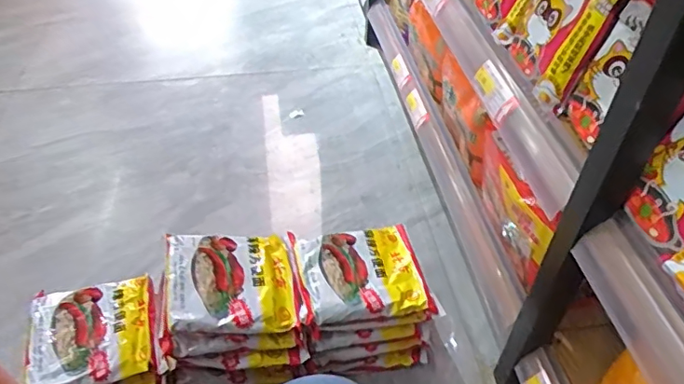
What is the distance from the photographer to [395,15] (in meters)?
1.10

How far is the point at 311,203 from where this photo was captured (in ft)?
3.04

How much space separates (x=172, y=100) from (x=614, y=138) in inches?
38.25

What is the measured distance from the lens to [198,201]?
3.035ft

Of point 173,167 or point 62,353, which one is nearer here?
point 62,353

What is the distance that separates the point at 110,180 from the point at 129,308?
415mm

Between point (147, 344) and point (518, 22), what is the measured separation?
1.850 ft

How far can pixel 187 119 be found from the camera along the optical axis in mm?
1092

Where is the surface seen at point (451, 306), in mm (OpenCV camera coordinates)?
(163, 170, 787)

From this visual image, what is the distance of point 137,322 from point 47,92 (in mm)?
825

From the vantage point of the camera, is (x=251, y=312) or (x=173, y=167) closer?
(x=251, y=312)

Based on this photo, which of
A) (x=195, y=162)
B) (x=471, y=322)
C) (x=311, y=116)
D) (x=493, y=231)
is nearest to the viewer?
(x=493, y=231)

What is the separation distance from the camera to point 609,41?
0.47 m

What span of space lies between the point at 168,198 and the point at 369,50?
0.64m

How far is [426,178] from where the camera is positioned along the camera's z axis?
100.2cm

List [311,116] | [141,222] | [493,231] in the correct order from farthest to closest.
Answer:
1. [311,116]
2. [141,222]
3. [493,231]

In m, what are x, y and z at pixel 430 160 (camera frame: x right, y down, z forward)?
(0.162, -0.057, 0.964)

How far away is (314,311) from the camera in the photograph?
59.3cm

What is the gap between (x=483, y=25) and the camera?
0.66 metres

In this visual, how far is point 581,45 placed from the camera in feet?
1.64

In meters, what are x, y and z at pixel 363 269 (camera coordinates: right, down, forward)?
(0.027, 0.096, 0.651)

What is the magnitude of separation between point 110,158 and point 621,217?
904 mm

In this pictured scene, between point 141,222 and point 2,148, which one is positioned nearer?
point 141,222
